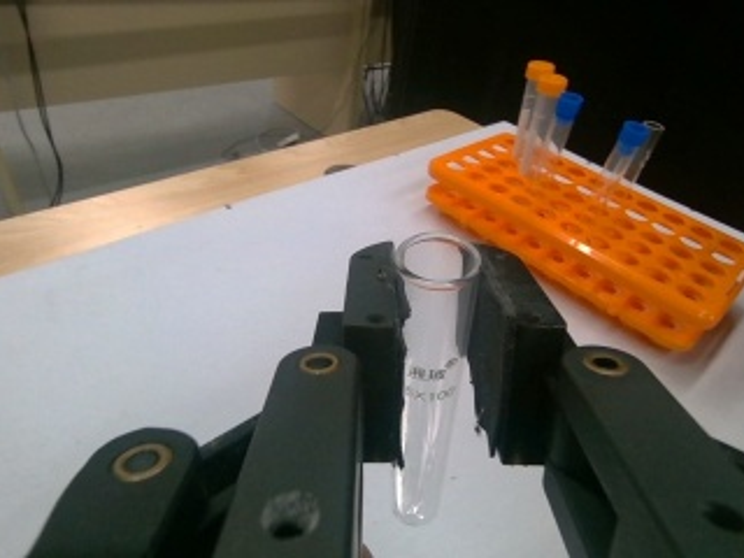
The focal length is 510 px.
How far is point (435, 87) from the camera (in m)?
1.457
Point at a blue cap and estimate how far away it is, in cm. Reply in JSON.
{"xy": [568, 103], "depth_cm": 35.1}
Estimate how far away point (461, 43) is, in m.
1.368
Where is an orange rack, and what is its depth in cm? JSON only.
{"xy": [647, 261], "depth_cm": 34.8}
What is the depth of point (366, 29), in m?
1.717
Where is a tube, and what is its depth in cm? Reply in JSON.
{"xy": [538, 68], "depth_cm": 39.9}
